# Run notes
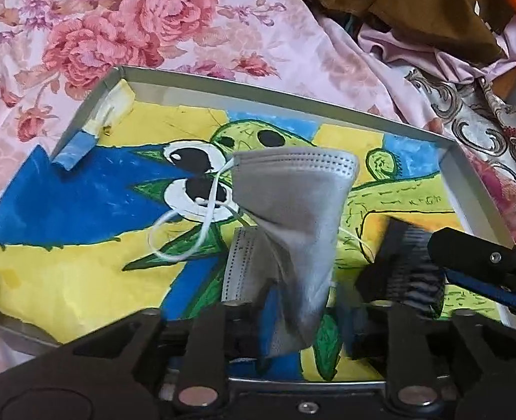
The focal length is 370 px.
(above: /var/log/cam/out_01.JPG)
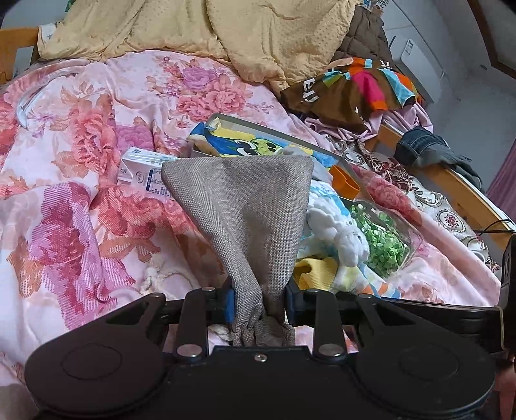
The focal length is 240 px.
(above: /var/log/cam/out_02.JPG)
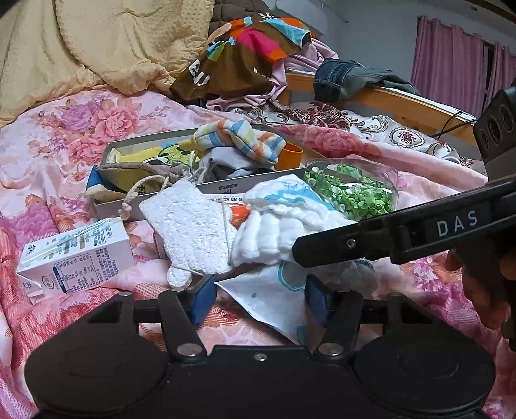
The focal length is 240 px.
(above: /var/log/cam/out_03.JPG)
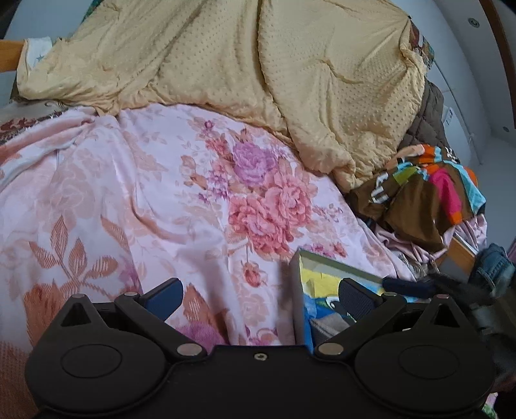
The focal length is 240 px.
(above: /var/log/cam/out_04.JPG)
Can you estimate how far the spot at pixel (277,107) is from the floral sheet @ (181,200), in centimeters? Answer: 42.2cm.
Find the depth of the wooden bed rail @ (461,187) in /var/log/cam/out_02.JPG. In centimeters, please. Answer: 48.0cm.
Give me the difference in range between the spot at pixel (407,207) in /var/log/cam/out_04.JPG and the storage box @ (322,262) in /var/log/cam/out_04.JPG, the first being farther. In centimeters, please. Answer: 18.2cm.
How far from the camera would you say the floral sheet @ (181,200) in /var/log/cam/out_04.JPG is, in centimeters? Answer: 34.6cm.
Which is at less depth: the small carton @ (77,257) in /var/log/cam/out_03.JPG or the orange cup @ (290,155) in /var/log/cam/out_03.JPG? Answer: The small carton.
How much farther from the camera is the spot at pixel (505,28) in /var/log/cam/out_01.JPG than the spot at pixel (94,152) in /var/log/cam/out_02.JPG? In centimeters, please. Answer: 19.4cm.
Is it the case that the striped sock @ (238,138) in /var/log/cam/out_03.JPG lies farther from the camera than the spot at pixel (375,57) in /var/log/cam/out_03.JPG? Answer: No.
